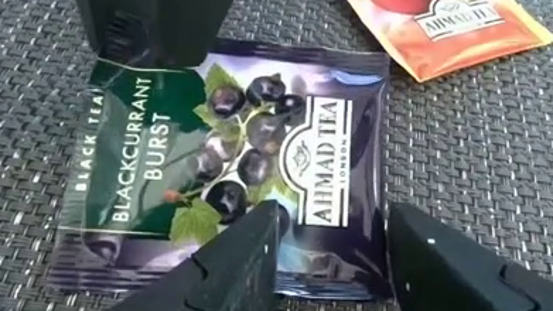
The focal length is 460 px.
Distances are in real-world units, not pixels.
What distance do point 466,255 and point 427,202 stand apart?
2.7 cm

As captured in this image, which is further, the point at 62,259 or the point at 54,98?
the point at 54,98

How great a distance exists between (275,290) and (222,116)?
0.040 metres

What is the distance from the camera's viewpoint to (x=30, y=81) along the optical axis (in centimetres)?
11.3

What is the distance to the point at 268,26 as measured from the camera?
128 millimetres

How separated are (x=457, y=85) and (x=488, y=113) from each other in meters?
0.011

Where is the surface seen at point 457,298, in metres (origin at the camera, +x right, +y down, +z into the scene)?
(0.029, 0.023, 0.072)

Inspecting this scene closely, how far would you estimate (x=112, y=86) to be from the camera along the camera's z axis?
0.349ft

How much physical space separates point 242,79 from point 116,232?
4.4 cm

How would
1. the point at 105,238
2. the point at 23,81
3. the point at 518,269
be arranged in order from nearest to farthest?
1. the point at 518,269
2. the point at 105,238
3. the point at 23,81

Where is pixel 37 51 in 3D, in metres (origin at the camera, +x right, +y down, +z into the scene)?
(-0.061, -0.026, 0.117)

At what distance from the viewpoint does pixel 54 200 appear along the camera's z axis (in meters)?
0.098

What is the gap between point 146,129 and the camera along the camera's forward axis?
102 mm

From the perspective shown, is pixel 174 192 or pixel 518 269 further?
pixel 174 192

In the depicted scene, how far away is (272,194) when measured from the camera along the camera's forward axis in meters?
0.100

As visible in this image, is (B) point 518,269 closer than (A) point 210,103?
Yes

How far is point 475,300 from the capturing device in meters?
0.066

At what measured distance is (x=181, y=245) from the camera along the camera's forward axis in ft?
0.306

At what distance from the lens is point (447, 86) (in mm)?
120

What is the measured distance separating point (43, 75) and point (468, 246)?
104mm

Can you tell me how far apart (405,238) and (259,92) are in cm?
4.7

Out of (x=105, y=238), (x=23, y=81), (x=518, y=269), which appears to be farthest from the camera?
(x=23, y=81)

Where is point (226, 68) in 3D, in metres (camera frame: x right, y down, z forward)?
(-0.012, -0.021, 0.111)
